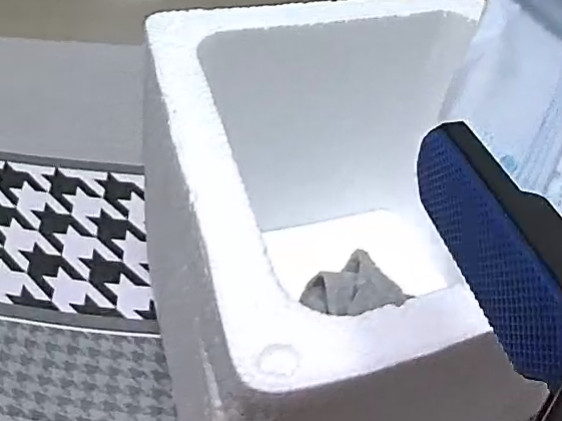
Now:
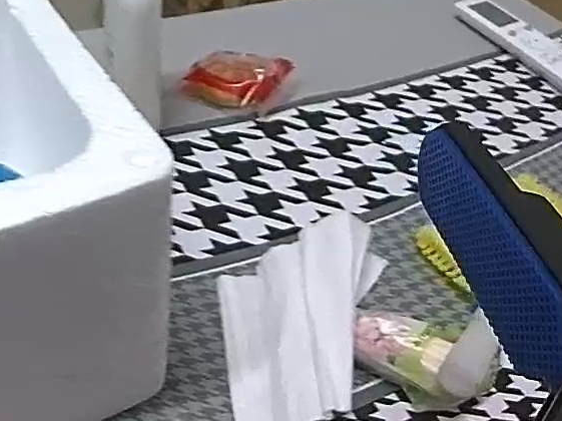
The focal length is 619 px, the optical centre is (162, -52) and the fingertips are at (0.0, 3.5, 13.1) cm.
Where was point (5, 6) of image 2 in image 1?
[468, 37]
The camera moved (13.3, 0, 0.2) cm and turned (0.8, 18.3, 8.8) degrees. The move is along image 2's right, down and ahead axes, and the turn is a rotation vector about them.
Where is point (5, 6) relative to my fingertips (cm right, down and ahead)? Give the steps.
Match in image 1: (468, 37)
Lens distortion: too large to triangulate
Depth by eye ≈ 28.3 cm
Right of the camera = (x − centre x) × depth ÷ focal length = (5 − 162) × 28.3 ÷ 619 = -7.2 cm
Down from the camera = (y − centre y) × depth ÷ focal length = (6 − (-52)) × 28.3 ÷ 619 = 2.7 cm
From the fingertips = (right, down, depth) − fingertips = (-7.2, 2.7, 28.3) − (0.0, 3.5, 13.1) = (-7.2, -0.8, 15.2) cm
Between the fingers? no
